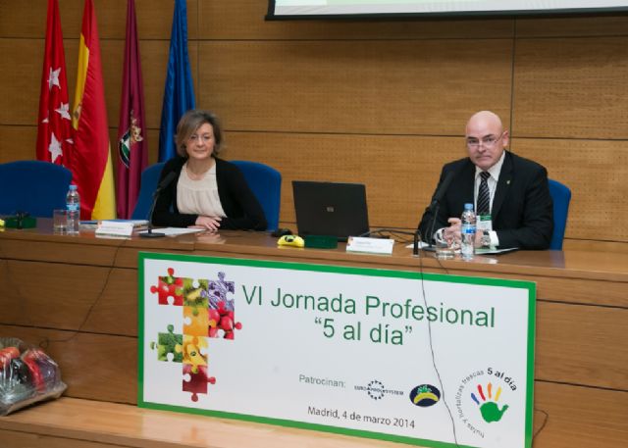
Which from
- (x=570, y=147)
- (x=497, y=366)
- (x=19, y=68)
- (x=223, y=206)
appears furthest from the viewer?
(x=19, y=68)

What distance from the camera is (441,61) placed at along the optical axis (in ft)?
16.1

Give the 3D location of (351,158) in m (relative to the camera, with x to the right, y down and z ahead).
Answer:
(0.24, -0.42, 5.13)

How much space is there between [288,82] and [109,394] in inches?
106

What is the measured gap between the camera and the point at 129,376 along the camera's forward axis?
3.05m

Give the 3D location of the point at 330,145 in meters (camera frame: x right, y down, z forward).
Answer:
(0.10, -0.50, 5.16)

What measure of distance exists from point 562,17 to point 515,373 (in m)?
2.67

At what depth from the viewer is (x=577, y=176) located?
474 cm

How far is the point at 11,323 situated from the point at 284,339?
1.19 m

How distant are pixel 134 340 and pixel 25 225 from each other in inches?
30.7

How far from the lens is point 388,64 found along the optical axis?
500cm

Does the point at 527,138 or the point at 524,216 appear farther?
the point at 527,138

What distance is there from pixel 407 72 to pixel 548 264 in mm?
2579

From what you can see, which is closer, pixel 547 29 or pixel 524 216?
pixel 524 216

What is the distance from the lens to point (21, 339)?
3.22 meters

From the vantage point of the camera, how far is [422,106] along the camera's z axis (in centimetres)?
497

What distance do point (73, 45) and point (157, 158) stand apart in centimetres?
98

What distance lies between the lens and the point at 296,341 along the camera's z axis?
110 inches

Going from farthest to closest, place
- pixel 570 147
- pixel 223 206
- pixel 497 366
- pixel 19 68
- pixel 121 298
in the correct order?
pixel 19 68
pixel 570 147
pixel 223 206
pixel 121 298
pixel 497 366

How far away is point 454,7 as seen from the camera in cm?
455

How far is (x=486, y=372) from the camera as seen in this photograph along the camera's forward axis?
2.57 meters

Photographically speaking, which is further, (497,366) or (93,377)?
(93,377)

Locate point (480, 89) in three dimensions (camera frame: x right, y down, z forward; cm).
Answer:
(99, -80, 484)
